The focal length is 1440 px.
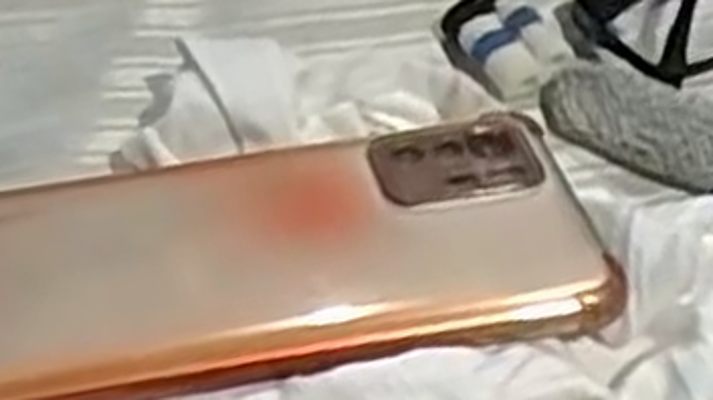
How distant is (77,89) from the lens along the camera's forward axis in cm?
41.1

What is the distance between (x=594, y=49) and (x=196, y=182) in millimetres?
126

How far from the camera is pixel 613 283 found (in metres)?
0.328

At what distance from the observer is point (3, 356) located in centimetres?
31.2

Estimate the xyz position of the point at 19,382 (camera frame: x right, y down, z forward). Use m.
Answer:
(-0.073, 0.040, 0.308)

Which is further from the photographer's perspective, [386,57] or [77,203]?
[386,57]

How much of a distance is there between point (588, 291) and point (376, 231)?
51 mm

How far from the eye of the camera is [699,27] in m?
0.421

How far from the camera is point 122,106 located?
0.402m

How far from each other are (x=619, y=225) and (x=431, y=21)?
0.114m

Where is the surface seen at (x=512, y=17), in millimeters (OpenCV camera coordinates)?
(44, -52, 412)

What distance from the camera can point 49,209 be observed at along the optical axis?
0.352 m

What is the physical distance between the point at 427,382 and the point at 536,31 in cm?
13.2

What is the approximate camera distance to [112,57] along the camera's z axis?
1.370ft

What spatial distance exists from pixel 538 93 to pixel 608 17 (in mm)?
36

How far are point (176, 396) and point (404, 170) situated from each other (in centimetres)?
8.4

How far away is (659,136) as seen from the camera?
1.275 ft

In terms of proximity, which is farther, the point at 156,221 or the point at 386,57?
the point at 386,57

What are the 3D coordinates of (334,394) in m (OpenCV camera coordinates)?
(-0.005, 0.042, 0.306)

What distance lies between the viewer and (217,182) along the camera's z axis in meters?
0.358
